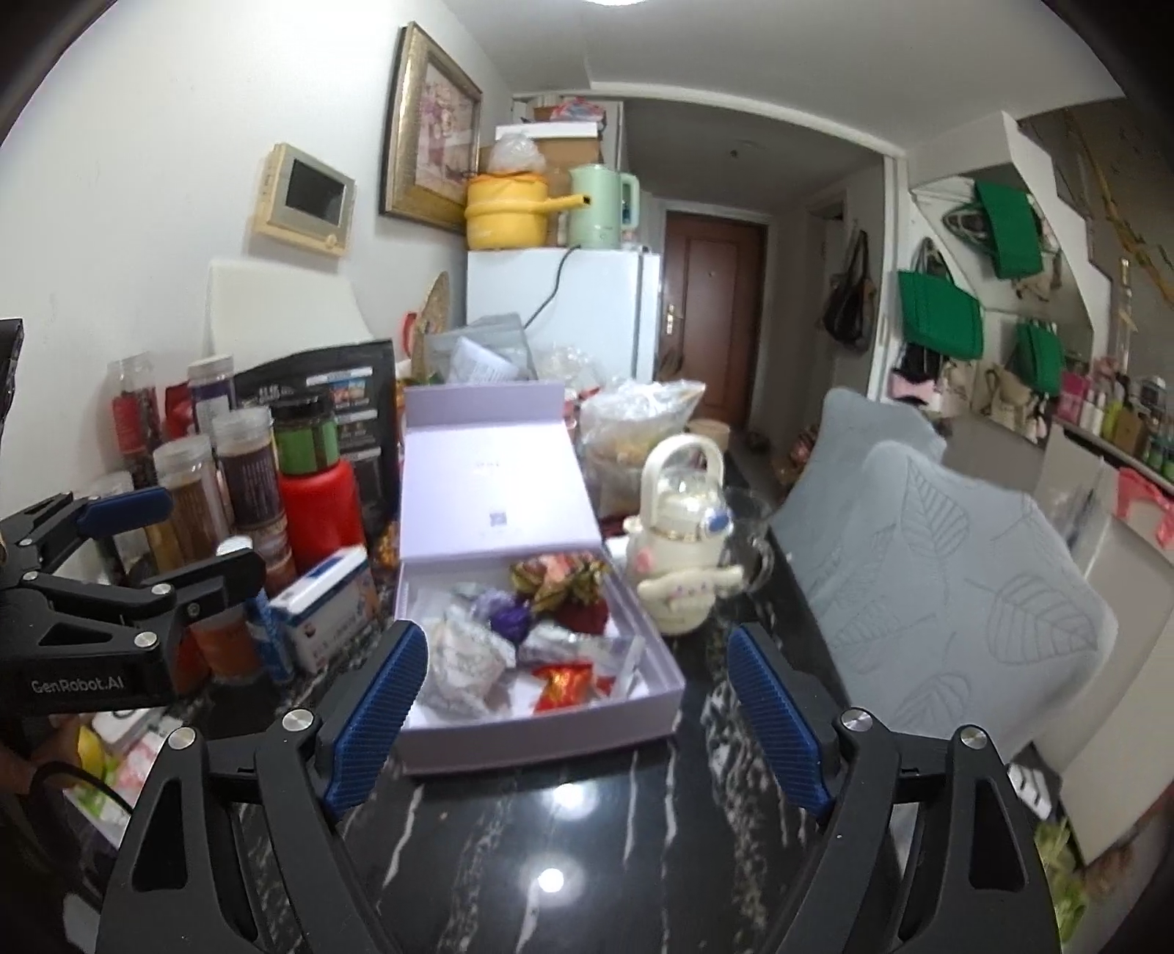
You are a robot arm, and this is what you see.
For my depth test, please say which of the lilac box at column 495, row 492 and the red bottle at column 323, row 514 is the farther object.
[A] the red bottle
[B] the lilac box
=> [B] the lilac box
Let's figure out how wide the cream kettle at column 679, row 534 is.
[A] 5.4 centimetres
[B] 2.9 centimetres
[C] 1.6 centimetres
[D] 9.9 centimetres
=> [D] 9.9 centimetres
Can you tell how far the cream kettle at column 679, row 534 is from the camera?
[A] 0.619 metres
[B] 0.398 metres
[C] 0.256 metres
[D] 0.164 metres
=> [B] 0.398 metres
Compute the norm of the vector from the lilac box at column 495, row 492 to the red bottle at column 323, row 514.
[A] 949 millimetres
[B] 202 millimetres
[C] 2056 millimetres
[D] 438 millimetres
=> [B] 202 millimetres
